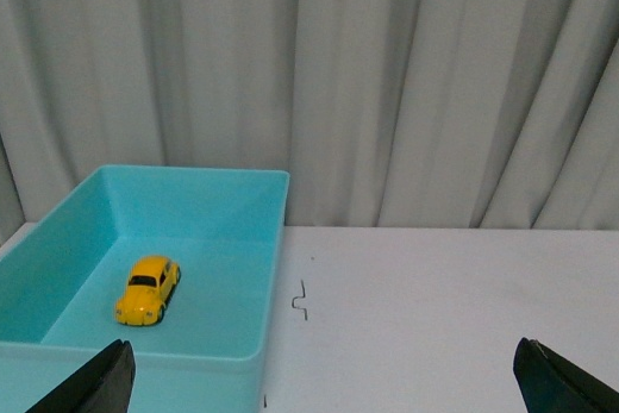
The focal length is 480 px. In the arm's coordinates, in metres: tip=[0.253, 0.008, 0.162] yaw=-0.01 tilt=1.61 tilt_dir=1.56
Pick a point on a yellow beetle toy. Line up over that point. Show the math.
Yellow beetle toy: at (148, 289)
Going straight down, the gripper lands: below the image
Error right in the image ≈ -0.128 m
Error up in the image ≈ 0.316 m
Image right, in the arm's axes = (cos(yaw), sin(yaw)) = (cos(-0.01), sin(-0.01)) = (1.000, -0.010)
Image up, in the arm's axes = (-sin(yaw), cos(yaw)) = (0.010, 1.000)
Move = error right · image right + error up · image up = -0.128 · (1.000, -0.010) + 0.316 · (0.010, 1.000) = (-0.125, 0.317) m
Goal = tip + move = (0.253, 0.008) + (-0.125, 0.317) = (0.128, 0.325) m
Length of the move = √((-0.125)² + 0.317²) = 0.341 m
Lined up to begin with (within 0.02 m)? 0.341 ≥ 0.02, so no
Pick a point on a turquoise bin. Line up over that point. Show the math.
Turquoise bin: at (238, 370)
Going straight down, the gripper lands: below the image
Error right in the image ≈ -0.029 m
Error up in the image ≈ 0.159 m
Image right, in the arm's axes = (cos(yaw), sin(yaw)) = (cos(-0.01), sin(-0.01)) = (1.000, -0.010)
Image up, in the arm's axes = (-sin(yaw), cos(yaw)) = (0.010, 1.000)
Move = error right · image right + error up · image up = -0.029 · (1.000, -0.010) + 0.159 · (0.010, 1.000) = (-0.027, 0.159) m
Goal = tip + move = (0.253, 0.008) + (-0.027, 0.159) = (0.226, 0.167) m
Length of the move = √((-0.027)² + 0.159²) = 0.161 m
Lined up to begin with (within 0.02 m)? 0.161 ≥ 0.02, so no
